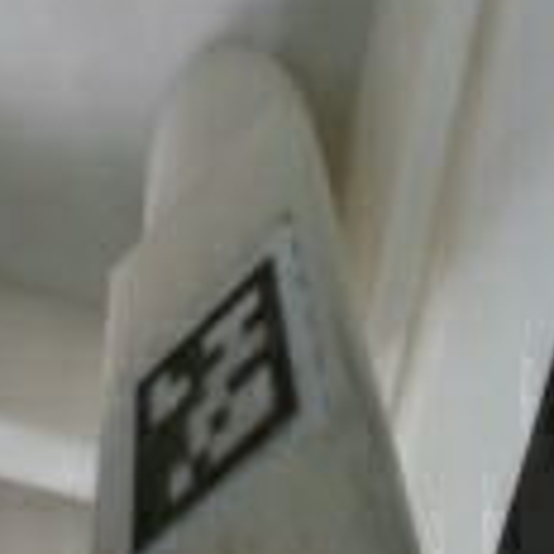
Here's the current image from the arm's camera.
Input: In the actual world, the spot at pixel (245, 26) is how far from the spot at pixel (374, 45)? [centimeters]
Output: It comes to 2.2 cm.
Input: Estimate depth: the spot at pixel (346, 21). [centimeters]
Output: Maybe 13.4 cm.
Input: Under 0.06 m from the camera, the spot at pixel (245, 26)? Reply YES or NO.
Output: NO
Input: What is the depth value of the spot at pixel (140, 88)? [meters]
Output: Roughly 0.133 m from the viewpoint.
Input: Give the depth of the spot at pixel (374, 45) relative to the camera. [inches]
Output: 5.3 in or so.
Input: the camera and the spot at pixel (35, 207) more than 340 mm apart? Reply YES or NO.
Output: NO
